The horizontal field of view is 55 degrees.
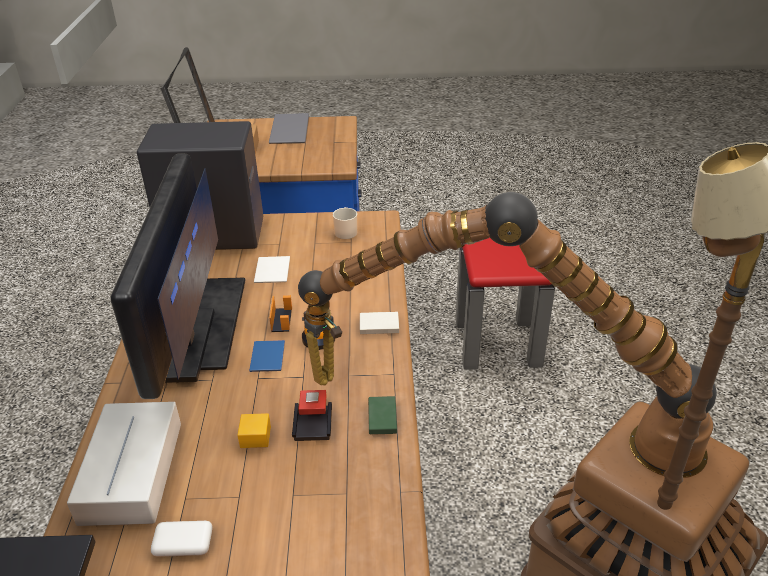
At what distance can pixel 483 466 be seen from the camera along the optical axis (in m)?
2.95

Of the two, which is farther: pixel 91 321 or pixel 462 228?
pixel 91 321

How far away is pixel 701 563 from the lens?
80.90 inches

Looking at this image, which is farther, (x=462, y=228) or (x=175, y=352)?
(x=175, y=352)

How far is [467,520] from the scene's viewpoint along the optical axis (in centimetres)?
274.4

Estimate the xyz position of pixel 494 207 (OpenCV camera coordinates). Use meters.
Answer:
(0.254, -0.185, 1.698)

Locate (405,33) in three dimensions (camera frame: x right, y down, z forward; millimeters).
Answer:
(178, -2107, 6105)

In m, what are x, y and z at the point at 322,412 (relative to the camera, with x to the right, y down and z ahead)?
(-0.176, 0.355, 2.105)

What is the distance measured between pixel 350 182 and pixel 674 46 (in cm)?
415.2

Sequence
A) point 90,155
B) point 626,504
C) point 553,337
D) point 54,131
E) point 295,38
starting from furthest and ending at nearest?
point 295,38, point 54,131, point 90,155, point 553,337, point 626,504

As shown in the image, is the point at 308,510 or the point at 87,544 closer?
the point at 87,544

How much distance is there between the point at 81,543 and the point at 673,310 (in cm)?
300.0

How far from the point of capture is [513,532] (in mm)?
2700

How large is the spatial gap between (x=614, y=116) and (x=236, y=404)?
4.40 metres

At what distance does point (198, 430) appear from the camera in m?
2.11

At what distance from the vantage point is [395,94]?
6.04m

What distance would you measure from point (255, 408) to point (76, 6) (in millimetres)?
5009

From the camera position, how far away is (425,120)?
18.447 ft

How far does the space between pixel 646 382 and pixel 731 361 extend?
0.45 meters

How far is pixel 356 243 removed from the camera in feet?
9.44

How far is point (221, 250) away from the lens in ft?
9.36

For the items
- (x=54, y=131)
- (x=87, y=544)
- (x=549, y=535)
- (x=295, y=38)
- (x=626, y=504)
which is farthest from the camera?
(x=295, y=38)

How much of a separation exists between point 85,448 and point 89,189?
10.420 feet
